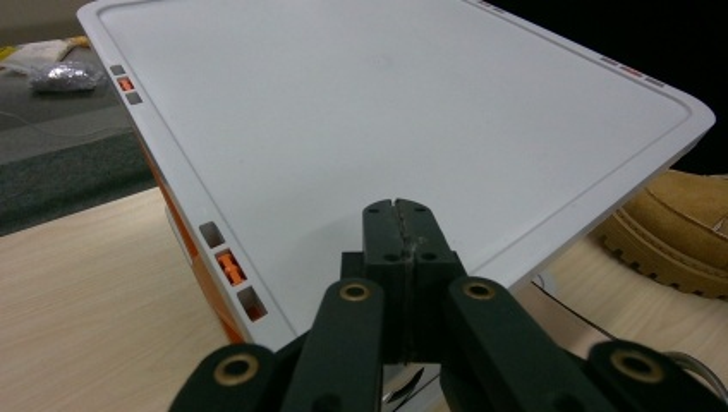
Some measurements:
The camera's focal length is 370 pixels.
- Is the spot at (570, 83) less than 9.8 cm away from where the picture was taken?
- No
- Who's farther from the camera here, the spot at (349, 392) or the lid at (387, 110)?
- The lid at (387, 110)
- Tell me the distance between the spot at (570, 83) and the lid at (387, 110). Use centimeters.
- 10.3 cm
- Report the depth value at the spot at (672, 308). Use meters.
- 0.312 m
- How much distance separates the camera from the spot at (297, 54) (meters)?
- 0.194 m
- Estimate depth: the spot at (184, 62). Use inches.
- 7.0 in
